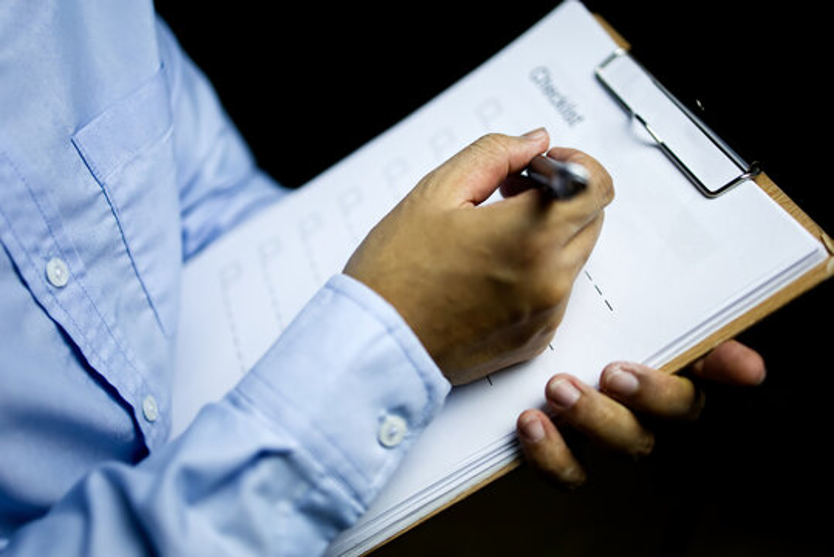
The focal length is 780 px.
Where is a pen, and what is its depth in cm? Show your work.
Location: (557, 177)
Edge pixels: (528, 166), (587, 184)
Span in pixels = √((587 − 528)² + (184 − 166)²) = 62 px
Physical span ≈ 2.9 cm
Distance from the camera = focal length × physical span / span in pixels = 780 × 2.9 / 62 = 36.5 cm
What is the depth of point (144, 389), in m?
0.49
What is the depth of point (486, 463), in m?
0.43
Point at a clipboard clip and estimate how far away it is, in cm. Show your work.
Location: (673, 127)
Edge pixels: (602, 61), (737, 184)
Span in pixels = √((737 − 602)² + (184 − 61)²) = 183 px
Physical span ≈ 10.9 cm
Distance from the camera = focal length × physical span / span in pixels = 780 × 10.9 / 183 = 46.5 cm
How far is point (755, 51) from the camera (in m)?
0.56
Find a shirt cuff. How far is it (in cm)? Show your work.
Location: (350, 384)
Edge pixels: (319, 291), (381, 486)
Span in pixels = √((381 − 319)² + (486 − 291)²) = 205 px
Physical span ≈ 10.5 cm
Distance from the camera = focal length × physical span / span in pixels = 780 × 10.5 / 205 = 40.0 cm
